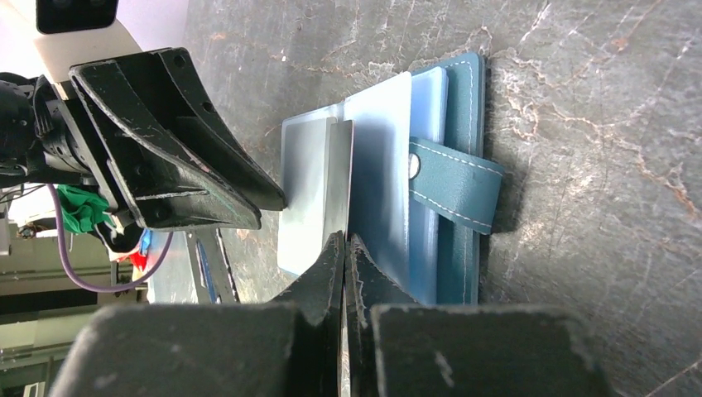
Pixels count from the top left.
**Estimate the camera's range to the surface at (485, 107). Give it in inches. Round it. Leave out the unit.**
5

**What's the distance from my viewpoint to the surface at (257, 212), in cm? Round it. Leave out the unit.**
20

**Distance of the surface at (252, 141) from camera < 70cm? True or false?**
true

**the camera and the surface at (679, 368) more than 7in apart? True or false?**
false

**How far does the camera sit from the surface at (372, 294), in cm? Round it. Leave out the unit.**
8

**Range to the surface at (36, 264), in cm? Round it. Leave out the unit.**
530

